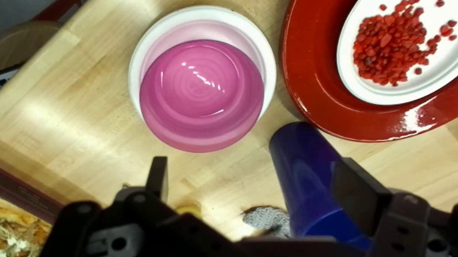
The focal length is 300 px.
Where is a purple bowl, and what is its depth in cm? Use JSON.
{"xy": [201, 86], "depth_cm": 32.8}
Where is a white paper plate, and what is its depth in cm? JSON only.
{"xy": [440, 72], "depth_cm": 32.2}
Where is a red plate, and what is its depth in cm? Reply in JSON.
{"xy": [353, 119], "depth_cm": 34.2}
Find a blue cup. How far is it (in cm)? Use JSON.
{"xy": [305, 156], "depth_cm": 30.8}
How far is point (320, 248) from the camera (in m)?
0.091
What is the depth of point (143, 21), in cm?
29.9
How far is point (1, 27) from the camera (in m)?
1.179
